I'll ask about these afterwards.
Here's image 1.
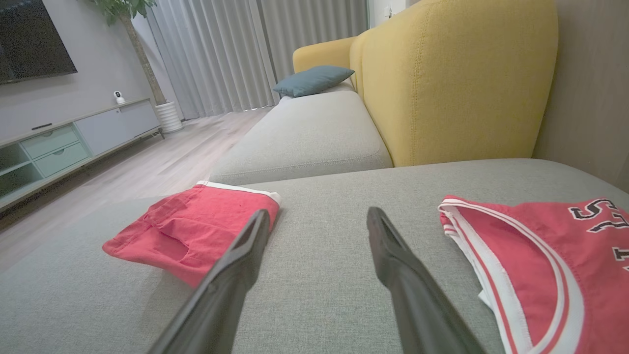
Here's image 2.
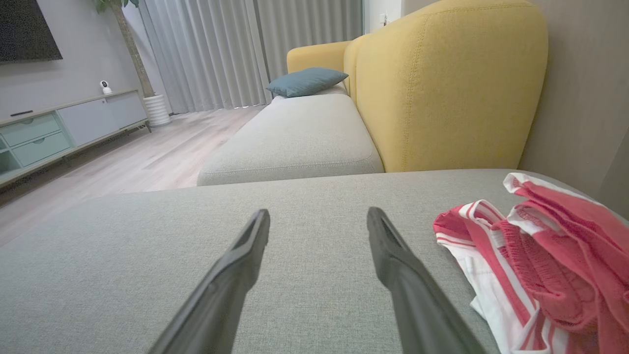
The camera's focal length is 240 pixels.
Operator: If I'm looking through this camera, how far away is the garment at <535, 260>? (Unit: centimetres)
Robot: About 20.4 cm.
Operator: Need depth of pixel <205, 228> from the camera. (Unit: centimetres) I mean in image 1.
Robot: It's about 29.4 cm away.
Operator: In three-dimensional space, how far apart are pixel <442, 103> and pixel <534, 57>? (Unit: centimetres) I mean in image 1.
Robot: Roughly 18.5 cm.
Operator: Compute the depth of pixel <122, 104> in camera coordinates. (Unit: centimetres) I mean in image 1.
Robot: It's 242.4 cm away.
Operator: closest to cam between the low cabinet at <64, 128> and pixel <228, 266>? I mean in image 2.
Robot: Pixel <228, 266> is the nearer one.
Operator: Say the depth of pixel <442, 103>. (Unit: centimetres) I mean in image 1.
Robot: Close to 51.1 cm.
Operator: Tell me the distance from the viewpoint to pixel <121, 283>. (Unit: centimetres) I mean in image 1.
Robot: About 31.6 cm from the camera.
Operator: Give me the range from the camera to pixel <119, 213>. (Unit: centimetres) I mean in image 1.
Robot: Roughly 52.7 cm.
